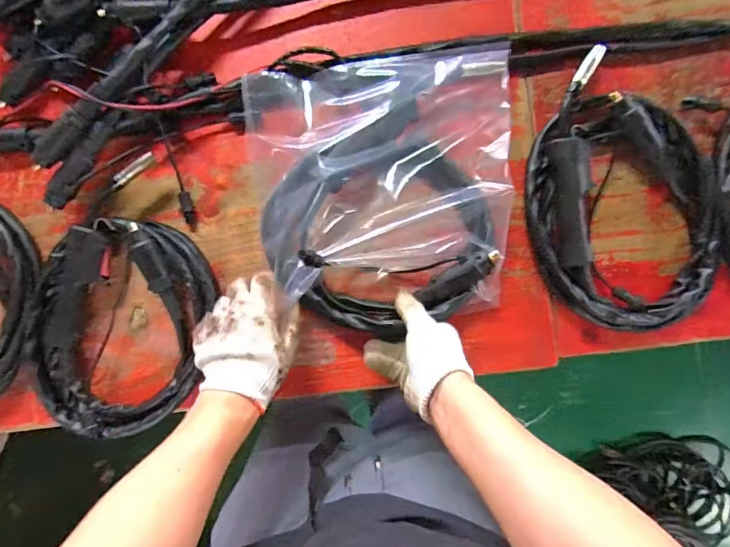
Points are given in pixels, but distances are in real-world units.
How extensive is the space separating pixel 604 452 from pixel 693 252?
99.4 cm

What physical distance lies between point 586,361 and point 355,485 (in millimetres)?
1061

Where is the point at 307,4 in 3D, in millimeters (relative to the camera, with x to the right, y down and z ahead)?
(-76, -359, 591)

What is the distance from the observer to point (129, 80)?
1.787 ft

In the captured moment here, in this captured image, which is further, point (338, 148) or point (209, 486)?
point (338, 148)

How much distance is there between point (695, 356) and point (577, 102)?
1174 mm

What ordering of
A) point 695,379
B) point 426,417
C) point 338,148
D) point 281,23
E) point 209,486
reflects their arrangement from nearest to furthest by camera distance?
point 209,486, point 426,417, point 338,148, point 281,23, point 695,379

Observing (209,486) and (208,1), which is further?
(208,1)

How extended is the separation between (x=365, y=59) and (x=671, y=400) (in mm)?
1396

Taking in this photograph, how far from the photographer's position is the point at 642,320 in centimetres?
54.3

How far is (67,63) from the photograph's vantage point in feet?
1.85

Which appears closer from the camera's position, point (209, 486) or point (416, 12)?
point (209, 486)

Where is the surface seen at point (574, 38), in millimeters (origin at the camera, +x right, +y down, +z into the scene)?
(262, -294, 556)

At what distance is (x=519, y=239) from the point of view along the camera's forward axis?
58.4cm

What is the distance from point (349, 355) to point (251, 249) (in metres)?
0.20

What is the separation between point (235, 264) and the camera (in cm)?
59.0

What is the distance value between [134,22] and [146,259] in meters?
0.30

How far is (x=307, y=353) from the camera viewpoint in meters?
0.60

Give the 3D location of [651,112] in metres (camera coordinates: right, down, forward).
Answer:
(0.355, -0.199, 0.550)

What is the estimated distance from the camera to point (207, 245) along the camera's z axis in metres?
0.59

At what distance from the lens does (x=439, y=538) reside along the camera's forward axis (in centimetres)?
38.3

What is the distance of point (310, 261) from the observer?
0.49 metres

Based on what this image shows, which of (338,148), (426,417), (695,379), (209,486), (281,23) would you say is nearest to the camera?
(209,486)
